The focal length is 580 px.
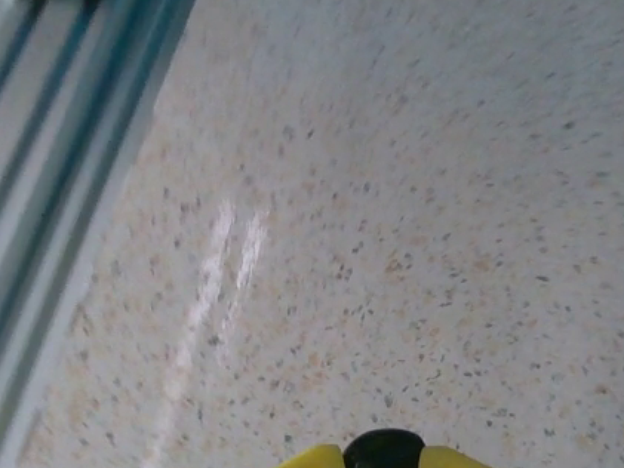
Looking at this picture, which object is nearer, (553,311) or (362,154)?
(553,311)

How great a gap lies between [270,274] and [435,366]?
7.6 cm

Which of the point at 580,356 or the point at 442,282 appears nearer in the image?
the point at 580,356

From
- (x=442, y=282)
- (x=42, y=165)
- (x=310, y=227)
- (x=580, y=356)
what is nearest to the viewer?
(x=580, y=356)

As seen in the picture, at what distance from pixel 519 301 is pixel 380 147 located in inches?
3.58

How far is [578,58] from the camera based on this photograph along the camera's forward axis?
26.0 centimetres

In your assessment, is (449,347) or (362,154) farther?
(362,154)

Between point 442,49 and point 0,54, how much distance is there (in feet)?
0.737

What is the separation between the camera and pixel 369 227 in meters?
0.243

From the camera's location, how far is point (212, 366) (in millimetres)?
229

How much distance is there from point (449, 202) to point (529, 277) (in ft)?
0.150

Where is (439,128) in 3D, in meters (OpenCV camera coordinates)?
(0.057, -0.047, 0.257)

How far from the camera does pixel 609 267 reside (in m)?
0.217

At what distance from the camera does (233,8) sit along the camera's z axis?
1.007ft

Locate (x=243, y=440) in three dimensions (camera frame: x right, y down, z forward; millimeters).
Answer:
(-25, 77, 215)

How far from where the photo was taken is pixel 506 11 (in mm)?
278

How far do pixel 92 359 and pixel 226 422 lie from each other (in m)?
0.062

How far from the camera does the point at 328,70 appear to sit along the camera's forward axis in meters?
0.280

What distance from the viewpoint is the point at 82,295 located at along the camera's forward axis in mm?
253

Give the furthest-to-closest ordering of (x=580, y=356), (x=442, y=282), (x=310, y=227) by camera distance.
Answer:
(x=310, y=227) > (x=442, y=282) > (x=580, y=356)

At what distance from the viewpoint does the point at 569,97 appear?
252 millimetres

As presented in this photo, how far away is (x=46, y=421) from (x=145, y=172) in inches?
4.42

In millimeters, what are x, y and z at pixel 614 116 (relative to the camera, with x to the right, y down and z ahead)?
(133, -52, 244)
